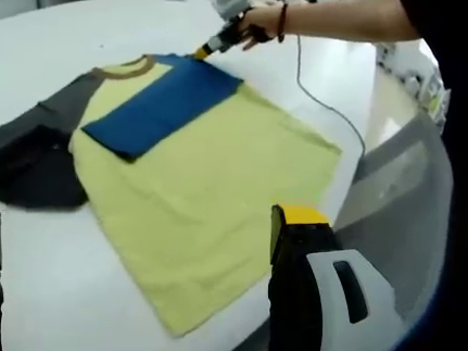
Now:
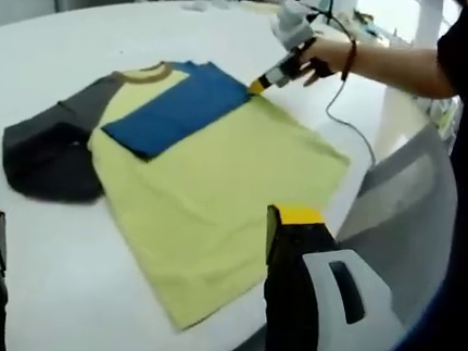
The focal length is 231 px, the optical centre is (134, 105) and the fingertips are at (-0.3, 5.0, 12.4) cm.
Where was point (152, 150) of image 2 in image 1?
[135, 150]
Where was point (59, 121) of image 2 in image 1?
[39, 123]
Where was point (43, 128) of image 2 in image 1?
[23, 132]
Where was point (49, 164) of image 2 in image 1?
[31, 170]
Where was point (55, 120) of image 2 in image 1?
[35, 122]
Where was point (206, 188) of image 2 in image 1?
[194, 187]
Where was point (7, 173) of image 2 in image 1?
out of view
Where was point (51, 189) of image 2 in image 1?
[33, 196]
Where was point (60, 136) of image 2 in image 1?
[40, 139]
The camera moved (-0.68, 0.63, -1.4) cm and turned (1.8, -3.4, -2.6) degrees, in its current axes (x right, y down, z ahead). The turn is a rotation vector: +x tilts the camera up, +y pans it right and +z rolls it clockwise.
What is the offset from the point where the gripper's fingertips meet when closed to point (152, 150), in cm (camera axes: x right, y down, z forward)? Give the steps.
Match in image 1: (135, 150)
Lens distortion: small
With the camera's turn undone = (135, 150) rotated by (-1.8, 3.4, 2.6) degrees = (147, 158)
Disparity in y = 158 - 150 = 8 px, too small to triangulate
Estimated depth ~ 30.6 cm
Right of the camera = (x - centre x) * depth / focal length = (152 - 134) * 30.6 / 231 = 2.4 cm
Down from the camera = (y - centre y) * depth / focal length = (150 - 105) * 30.6 / 231 = 6.0 cm
Offset = (right, down, depth) - fingertips = (2.4, 6.0, 30.6) - (-0.3, 5.0, 12.4) = (2.7, 1.0, 18.2) cm
Between the fingers? no
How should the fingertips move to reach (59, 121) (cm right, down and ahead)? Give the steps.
Match in image 1: (39, 123)
Lens distortion: small
With the camera's turn undone = (39, 123) rotated by (-1.8, 3.4, 2.6) degrees = (54, 126)
Disparity in x = 54 - 59 = -5 px, too small to triangulate
Estimated depth ~ 33.3 cm
Right of the camera ~ -11.2 cm
Down from the camera ~ 2.4 cm
Offset = (right, down, depth) - fingertips = (-11.2, 2.4, 33.3) - (-0.3, 5.0, 12.4) = (-10.9, -2.6, 20.9) cm
Between the fingers? no
